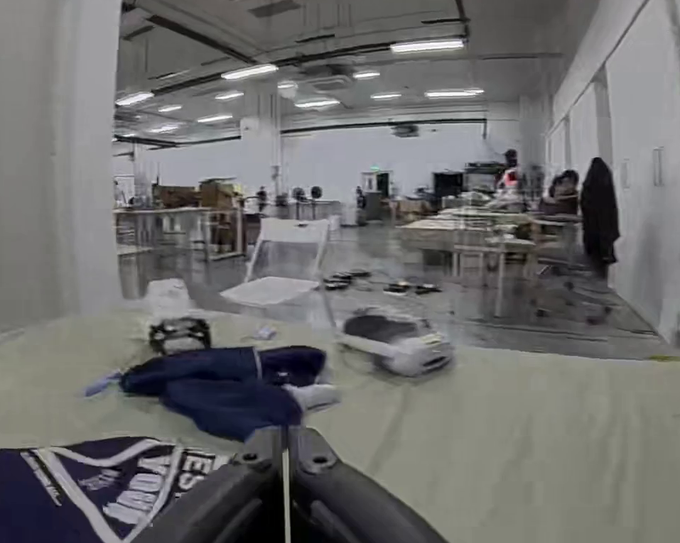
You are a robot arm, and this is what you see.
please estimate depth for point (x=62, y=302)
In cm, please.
Roughly 204.4 cm.

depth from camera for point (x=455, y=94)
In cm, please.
The depth is 579.9 cm.

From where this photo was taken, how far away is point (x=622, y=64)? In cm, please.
It's 284.6 cm away.

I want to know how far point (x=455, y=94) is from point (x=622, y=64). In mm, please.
Somewhere around 3191 mm.

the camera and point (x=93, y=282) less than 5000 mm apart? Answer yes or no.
Yes.

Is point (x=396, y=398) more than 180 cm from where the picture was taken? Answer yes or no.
No.

